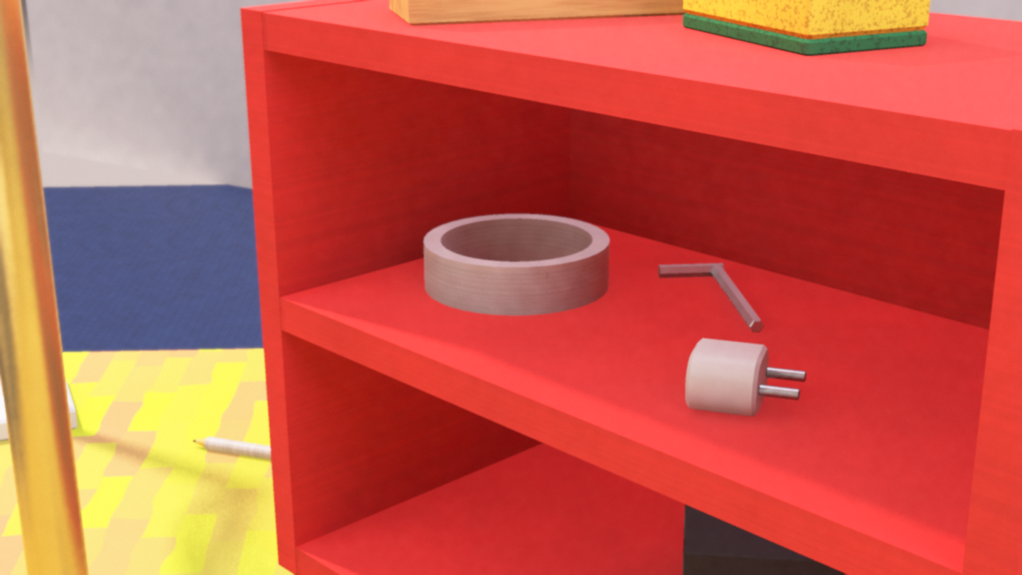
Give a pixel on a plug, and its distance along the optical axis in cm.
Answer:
[734, 378], 52.5 cm

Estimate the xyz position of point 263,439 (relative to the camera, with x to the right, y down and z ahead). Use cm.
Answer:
(-16.0, 9.8, 88.6)

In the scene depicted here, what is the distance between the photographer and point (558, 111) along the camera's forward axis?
781 millimetres

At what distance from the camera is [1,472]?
84.3 centimetres

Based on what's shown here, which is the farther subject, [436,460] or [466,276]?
[436,460]

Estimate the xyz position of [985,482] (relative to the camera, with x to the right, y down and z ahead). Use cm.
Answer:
(14.2, 5.8, 40.9)

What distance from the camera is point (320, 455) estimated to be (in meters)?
0.716

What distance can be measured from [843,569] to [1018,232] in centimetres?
13.5

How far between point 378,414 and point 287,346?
3.05 inches

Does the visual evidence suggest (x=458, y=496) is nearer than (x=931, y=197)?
No

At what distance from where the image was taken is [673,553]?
0.710 metres

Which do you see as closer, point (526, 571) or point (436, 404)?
point (526, 571)

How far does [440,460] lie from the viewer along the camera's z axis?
2.557ft

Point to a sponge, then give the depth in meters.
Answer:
[813, 23], 0.496 meters

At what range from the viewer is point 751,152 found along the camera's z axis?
700mm

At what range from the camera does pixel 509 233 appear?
2.368 feet

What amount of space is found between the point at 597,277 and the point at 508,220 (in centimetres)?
7.7

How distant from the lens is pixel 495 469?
2.639 ft

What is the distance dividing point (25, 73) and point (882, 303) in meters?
0.400
